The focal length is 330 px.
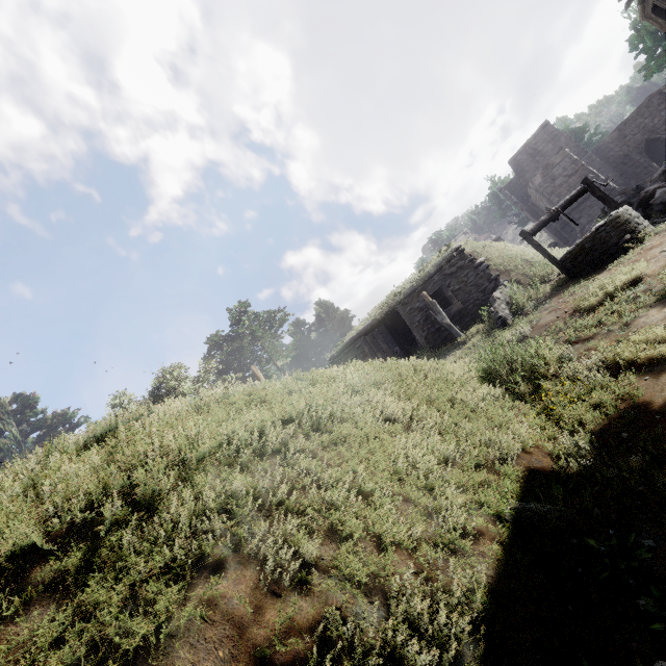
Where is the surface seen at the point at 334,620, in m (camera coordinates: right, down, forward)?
(0.01, 1.66, 1.92)

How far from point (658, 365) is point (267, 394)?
4482mm

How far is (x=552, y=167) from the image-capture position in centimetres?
2317

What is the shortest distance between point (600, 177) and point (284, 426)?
28.1 m

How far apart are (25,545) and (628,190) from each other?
1671cm

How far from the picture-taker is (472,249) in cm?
1277

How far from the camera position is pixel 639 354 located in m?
3.93

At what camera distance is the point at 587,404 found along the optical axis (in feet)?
13.0

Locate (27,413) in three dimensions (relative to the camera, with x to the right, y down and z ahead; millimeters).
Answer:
(-27716, 7319, 30219)

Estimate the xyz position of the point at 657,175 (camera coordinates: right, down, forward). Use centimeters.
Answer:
(999, -486, 1027)

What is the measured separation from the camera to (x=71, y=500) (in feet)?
7.95

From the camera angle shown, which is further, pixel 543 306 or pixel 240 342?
pixel 240 342

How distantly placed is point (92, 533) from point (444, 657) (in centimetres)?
239

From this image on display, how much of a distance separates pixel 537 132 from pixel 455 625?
37.6 m

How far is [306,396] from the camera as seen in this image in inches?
154

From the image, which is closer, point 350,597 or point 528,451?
point 350,597

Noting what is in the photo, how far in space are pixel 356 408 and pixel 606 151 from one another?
120 feet

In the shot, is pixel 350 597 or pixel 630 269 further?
pixel 630 269

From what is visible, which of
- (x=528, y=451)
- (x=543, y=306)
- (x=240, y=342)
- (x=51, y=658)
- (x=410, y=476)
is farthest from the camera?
(x=240, y=342)

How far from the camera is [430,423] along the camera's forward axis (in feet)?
13.8

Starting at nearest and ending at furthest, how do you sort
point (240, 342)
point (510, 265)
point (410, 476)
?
point (410, 476) → point (510, 265) → point (240, 342)

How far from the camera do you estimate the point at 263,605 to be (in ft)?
6.87

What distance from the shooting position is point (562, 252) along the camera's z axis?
46.7 ft
